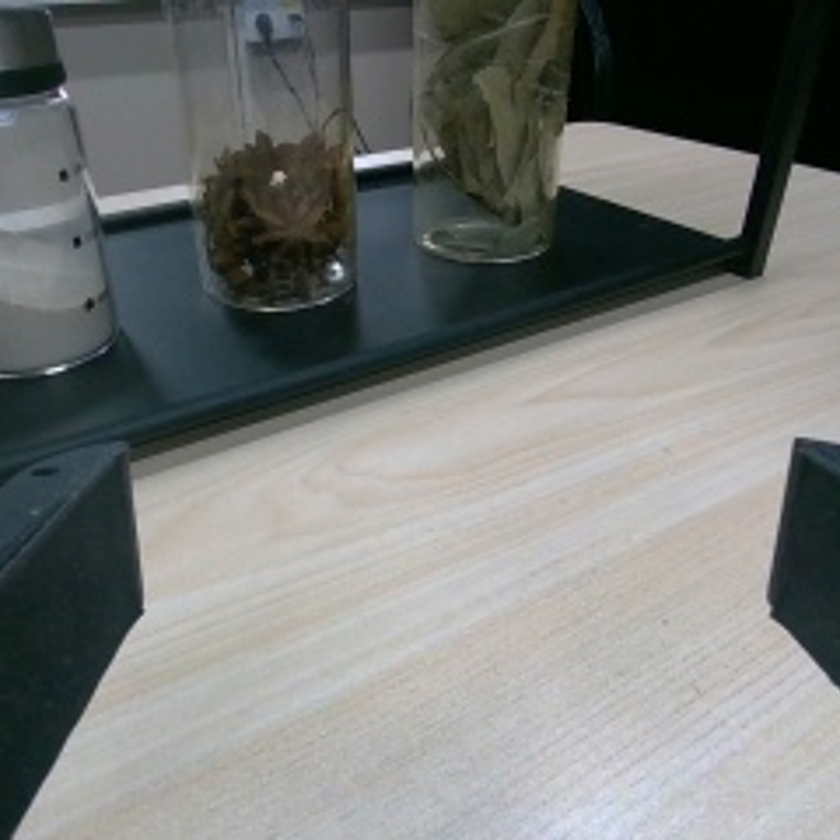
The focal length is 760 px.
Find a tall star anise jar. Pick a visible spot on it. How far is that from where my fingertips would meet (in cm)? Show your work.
Where the fingertips would meet: at (463, 464), depth ≈ 11.2 cm
Tall star anise jar: at (264, 47), depth ≈ 24.8 cm
Ahead = object depth - fingertip depth = 24.8 - 11.2 = 13.6 cm
Right of the fingertips ≈ -5.2 cm
Down from the fingertips ≈ -12.9 cm
Total distance = √(ahead² + right² + down²) = √(13.6² + (-5.2)² + (-12.9)²) = 19.5 cm
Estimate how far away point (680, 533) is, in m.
0.197
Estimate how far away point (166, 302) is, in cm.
30.6
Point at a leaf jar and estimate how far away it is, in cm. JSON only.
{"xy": [491, 43], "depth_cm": 28.8}
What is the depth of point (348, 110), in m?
0.284
